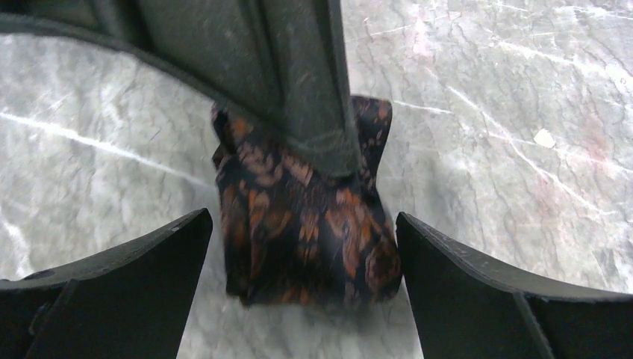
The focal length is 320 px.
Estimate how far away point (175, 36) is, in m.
0.095
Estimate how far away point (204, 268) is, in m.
0.163
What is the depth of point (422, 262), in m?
0.114
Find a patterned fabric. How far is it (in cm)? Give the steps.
Pixel: (310, 250)
Edges: (221, 208), (379, 198)
Apparent size = sqrt((379 - 221)^2 + (208 - 198)^2) = 158 px
True size ≈ 5.8 cm
Distance from the camera = focal length * true size / apparent size = 320 * 5.8 / 158 = 11.7 cm
